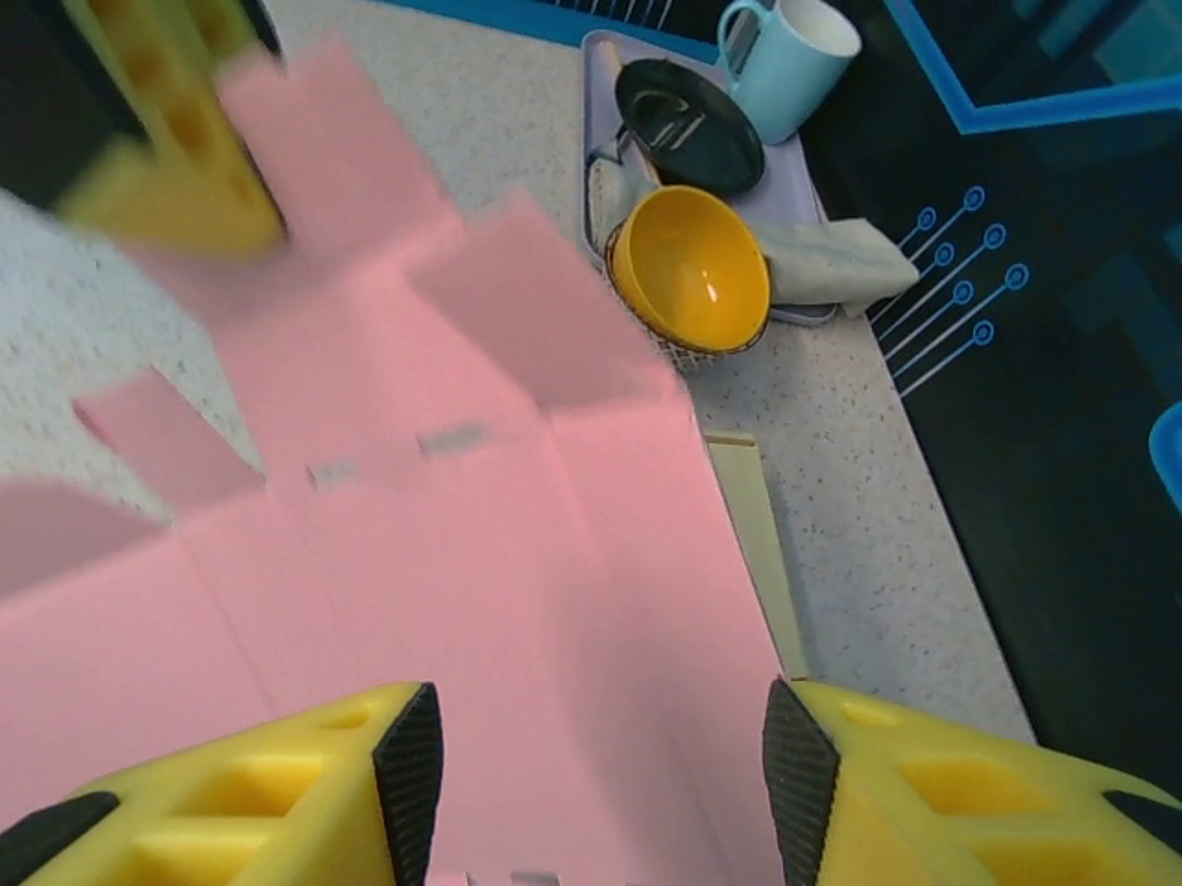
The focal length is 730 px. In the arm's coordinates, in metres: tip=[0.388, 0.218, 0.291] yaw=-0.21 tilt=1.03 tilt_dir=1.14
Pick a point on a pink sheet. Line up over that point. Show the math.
Pink sheet: pixel (486, 515)
Spot straight below the gripper: (384, 831)
Error right in the image ≈ -0.004 m
Error up in the image ≈ 0.058 m
Image right, in the arm's axes = (cos(yaw), sin(yaw)) = (cos(-0.21), sin(-0.21)) = (0.978, -0.208)
Image up, in the arm's axes = (-sin(yaw), cos(yaw)) = (0.208, 0.978)
Move = error right × image right + error up × image up = -0.004 × (0.978, -0.208) + 0.058 × (0.208, 0.978) = (0.008, 0.058) m
New position = tip + move = (0.388, 0.218) + (0.008, 0.058) = (0.396, 0.276) m
Length of the move = √(0.008² + 0.058²) = 0.059 m
Lined up before moving (within 0.02 m)? 0.059 ≥ 0.02, so no
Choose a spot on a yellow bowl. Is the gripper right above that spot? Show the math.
Yellow bowl: pixel (687, 259)
Spot straight below the gripper: (384, 831)
Error right in the image ≈ 0.147 m
Error up in the image ≈ 0.343 m
Image right, in the arm's axes = (cos(yaw), sin(yaw)) = (cos(-0.21), sin(-0.21)) = (0.978, -0.208)
Image up, in the arm's axes = (-sin(yaw), cos(yaw)) = (0.208, 0.978)
Move = error right × image right + error up × image up = 0.147 × (0.978, -0.208) + 0.343 × (0.208, 0.978) = (0.215, 0.305) m
New position = tip + move = (0.388, 0.218) + (0.215, 0.305) = (0.603, 0.523) m
Length of the move = √(0.215² + 0.305²) = 0.373 m
Lined up (within 0.02 m)? 0.373 ≥ 0.02, so no
